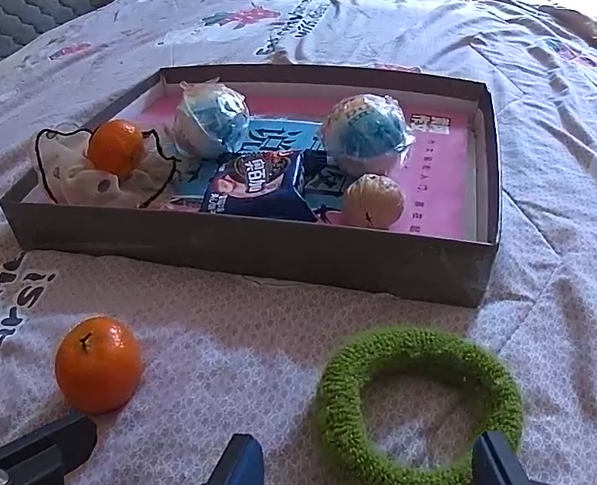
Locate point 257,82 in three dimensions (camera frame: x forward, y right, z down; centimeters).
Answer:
(41.5, -4.0, -14.7)

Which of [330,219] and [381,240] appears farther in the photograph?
[330,219]

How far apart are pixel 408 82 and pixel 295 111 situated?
0.097 m

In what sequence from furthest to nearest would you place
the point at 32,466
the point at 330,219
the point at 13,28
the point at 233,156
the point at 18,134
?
the point at 13,28, the point at 18,134, the point at 233,156, the point at 330,219, the point at 32,466

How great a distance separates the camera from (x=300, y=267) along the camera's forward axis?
0.754ft

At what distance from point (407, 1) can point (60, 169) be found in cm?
61.8

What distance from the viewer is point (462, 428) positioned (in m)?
0.160

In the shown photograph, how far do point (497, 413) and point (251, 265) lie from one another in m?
0.140

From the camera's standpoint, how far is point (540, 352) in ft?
0.610

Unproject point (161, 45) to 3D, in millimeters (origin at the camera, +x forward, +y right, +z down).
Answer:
(575, -187, -265)

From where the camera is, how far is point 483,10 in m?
0.649

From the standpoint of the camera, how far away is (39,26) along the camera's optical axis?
0.862 m

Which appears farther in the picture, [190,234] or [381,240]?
[190,234]

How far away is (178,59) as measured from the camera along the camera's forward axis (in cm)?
52.3

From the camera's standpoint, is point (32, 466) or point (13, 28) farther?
point (13, 28)

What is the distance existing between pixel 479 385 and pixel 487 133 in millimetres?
207

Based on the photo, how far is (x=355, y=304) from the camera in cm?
21.4

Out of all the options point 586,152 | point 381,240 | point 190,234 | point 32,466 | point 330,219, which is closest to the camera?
point 32,466

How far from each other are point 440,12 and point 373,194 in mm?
508

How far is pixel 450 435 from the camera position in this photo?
159 millimetres

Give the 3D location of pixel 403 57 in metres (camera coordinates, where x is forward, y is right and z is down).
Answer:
(0.488, 0.107, -0.208)

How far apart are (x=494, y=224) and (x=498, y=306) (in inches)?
1.57

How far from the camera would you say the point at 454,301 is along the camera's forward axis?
21.6 cm
